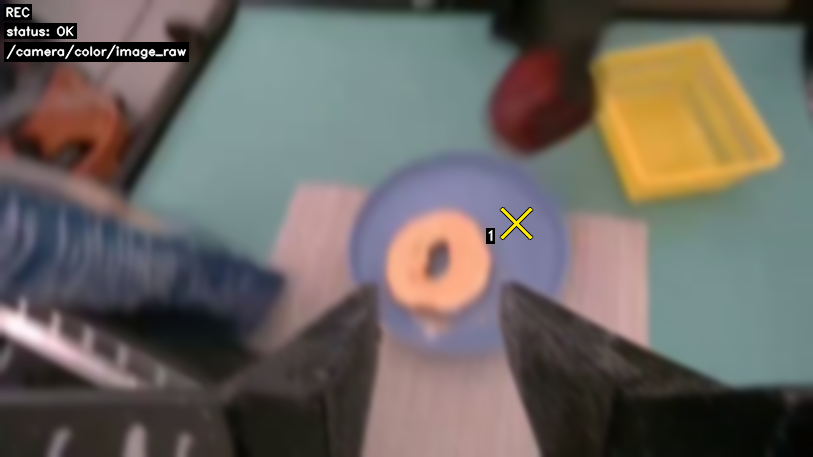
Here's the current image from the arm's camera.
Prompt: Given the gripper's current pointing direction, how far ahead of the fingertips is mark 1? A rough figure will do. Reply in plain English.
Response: The approach-axis offset between the TCP and mark 1 is 273 millimetres.

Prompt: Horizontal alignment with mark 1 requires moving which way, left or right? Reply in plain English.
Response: From the hand's current position, mark 1 is to the right.

